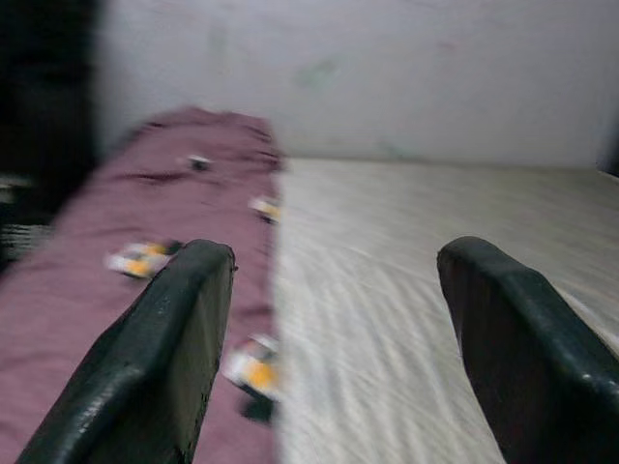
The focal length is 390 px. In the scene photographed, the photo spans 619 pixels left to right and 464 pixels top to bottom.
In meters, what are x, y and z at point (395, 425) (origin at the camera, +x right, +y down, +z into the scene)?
(0.100, 0.234, 0.468)

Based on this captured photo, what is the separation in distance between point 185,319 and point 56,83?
110.4cm

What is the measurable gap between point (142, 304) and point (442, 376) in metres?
0.552

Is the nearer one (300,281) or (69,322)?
(69,322)

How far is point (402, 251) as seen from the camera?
0.836 m

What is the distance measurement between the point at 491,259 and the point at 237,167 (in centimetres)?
104.4

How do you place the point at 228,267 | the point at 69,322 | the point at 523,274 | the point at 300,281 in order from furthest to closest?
1. the point at 300,281
2. the point at 69,322
3. the point at 228,267
4. the point at 523,274

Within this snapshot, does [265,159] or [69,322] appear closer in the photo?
[69,322]

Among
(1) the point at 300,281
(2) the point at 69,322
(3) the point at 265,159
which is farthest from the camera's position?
(3) the point at 265,159

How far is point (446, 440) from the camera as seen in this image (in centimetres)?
45.6

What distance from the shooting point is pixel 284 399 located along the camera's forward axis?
490mm

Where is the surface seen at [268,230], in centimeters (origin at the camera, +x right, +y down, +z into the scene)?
(-9.0, 0.4, 83.8)

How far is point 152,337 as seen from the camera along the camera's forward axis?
0.197 feet

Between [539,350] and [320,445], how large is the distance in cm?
43.9

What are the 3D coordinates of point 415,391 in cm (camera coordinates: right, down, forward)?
(13.6, 21.3, 51.4)

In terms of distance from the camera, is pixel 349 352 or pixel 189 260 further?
pixel 349 352

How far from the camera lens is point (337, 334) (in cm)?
59.8

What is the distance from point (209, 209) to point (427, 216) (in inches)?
21.17

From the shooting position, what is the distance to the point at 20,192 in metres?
0.994

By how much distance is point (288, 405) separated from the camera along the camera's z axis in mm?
483

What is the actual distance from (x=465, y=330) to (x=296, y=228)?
0.807m

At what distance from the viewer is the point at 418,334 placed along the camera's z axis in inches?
24.03

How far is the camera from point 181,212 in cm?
87.1
